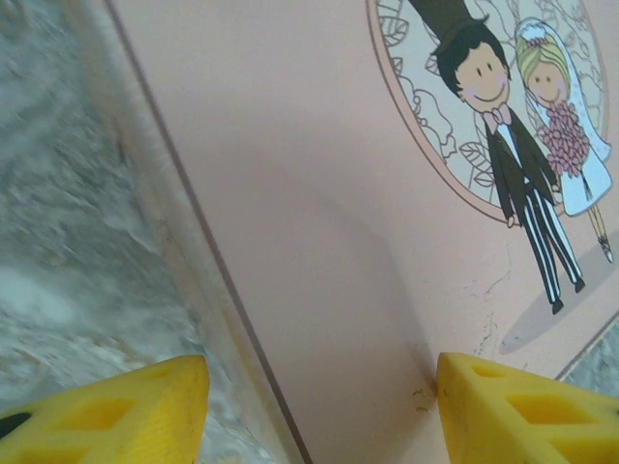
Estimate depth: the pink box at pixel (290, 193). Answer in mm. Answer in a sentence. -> Looking through the camera, the pink box at pixel (290, 193) is about 83 mm away.
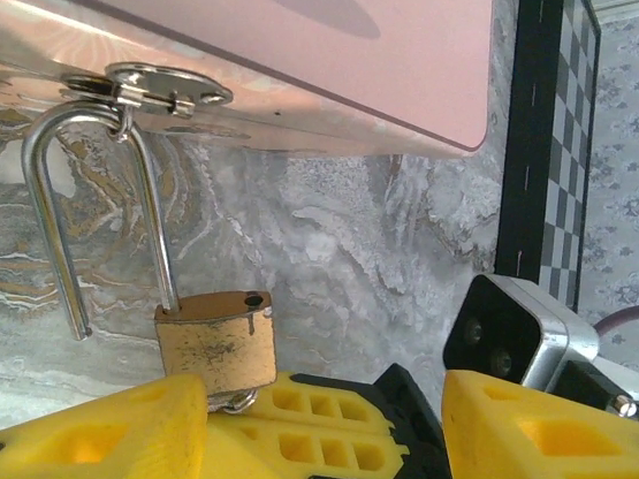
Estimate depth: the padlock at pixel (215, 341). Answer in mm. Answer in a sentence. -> Looking through the camera, the padlock at pixel (215, 341) is about 115 mm away.
